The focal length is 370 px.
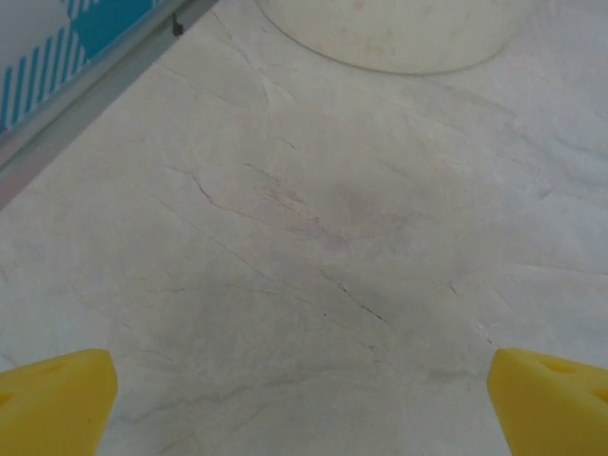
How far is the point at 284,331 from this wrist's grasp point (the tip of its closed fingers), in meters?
0.077

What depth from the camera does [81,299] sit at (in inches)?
6.68

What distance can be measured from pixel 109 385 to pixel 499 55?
12.30 inches

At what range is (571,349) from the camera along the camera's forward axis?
0.173 metres

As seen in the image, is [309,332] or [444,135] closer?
[309,332]

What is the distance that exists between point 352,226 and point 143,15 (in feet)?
0.896

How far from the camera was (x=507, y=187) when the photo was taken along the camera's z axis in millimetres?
215

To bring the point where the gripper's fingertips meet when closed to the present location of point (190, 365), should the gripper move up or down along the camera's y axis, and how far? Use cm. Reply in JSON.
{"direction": "down", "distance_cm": 2.3}

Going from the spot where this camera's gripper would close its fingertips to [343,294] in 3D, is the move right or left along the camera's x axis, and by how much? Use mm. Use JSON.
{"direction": "right", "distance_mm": 21}

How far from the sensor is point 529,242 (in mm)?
199

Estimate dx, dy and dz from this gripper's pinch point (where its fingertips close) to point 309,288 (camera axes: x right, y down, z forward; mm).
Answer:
(4, -7, 87)

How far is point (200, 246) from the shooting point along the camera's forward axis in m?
0.186

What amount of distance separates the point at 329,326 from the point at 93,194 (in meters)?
0.140

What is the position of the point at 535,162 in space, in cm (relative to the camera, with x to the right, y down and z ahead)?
(14.4, -4.0, 22.5)

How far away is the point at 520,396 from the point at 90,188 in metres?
0.205

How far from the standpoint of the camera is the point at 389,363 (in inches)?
6.51

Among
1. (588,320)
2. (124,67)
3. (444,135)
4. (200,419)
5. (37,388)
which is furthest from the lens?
(124,67)

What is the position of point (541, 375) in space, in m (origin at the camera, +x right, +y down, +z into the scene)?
(0.049, 0.030, 0.075)

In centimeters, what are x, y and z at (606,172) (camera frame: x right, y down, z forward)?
(18.8, -3.5, 22.6)

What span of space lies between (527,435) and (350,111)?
196 mm

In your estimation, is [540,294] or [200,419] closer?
[200,419]

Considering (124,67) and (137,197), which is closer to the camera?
(137,197)

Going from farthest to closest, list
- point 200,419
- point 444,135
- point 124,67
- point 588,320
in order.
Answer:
1. point 124,67
2. point 444,135
3. point 588,320
4. point 200,419

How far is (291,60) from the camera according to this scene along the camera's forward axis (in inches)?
9.98

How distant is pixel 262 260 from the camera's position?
0.184 metres

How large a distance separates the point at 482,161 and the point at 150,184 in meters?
0.192

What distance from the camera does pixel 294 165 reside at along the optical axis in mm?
212
